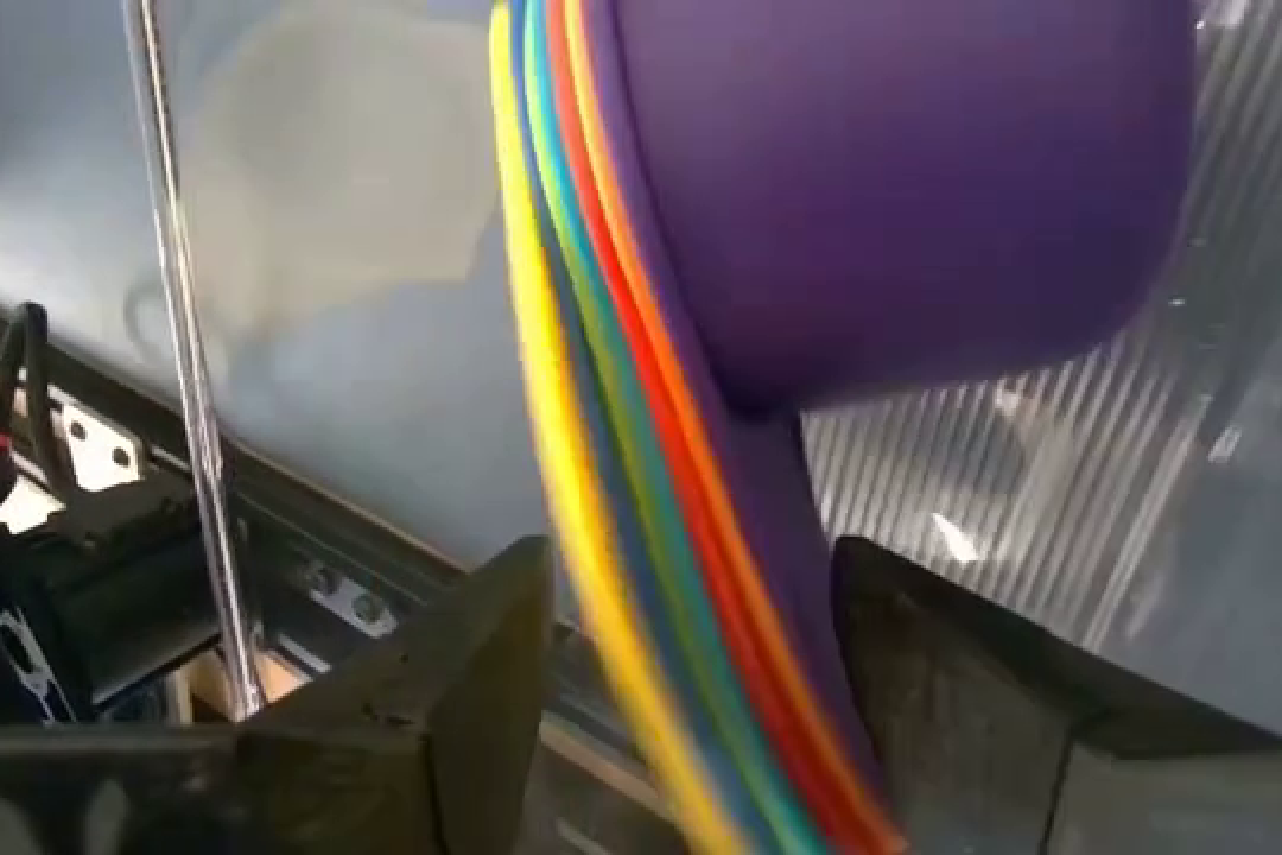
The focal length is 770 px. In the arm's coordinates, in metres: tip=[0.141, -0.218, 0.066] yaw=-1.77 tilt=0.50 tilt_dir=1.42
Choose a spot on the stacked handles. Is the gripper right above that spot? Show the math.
Stacked handles: at (654, 606)
Spot straight below the gripper: (695, 572)
Gap right in the picture ≈ 0.003 m
Gap up in the picture ≈ 0.006 m, after correcting for the viewing angle (in raw pixels, the point is below the landing spot)
Picture right, in the arm's axes = (cos(yaw), sin(yaw)) = (cos(-1.77), sin(-1.77)) = (-0.198, -0.980)
Picture up, in the arm's axes = (-sin(yaw), cos(yaw)) = (0.980, -0.198)
Move = gap right × picture right + gap up × picture up = 0.003 × (-0.198, -0.980) + 0.006 × (0.980, -0.198) = (0.005, -0.004) m
Target = tip + move = (0.141, -0.218) + (0.005, -0.004) = (0.146, -0.222) m
Length of the move = √(0.005² + (-0.004)²) = 0.006 m
Lined up (within 0.02 m)? 0.006 < 0.02, so yes
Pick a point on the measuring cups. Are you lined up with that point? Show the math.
Measuring cups: at (903, 188)
Spot straight below the gripper: (695, 572)
Gap right in the picture ≈ 0.022 m
Gap up in the picture ≈ 0.052 m
Picture right, in the arm's axes = (cos(yaw), sin(yaw)) = (cos(-1.77), sin(-1.77)) = (-0.198, -0.980)
Picture up, in the arm's axes = (-sin(yaw), cos(yaw)) = (0.980, -0.198)
Move = gap right × picture right + gap up × picture up = 0.022 × (-0.198, -0.980) + 0.052 × (0.980, -0.198) = (0.047, -0.032) m
Target = tip + move = (0.141, -0.218) + (0.047, -0.032) = (0.188, -0.250) m
Length of the move = √(0.047² + (-0.032)²) = 0.057 m
Lined up (within 0.02 m)? 0.057 ≥ 0.02, so no
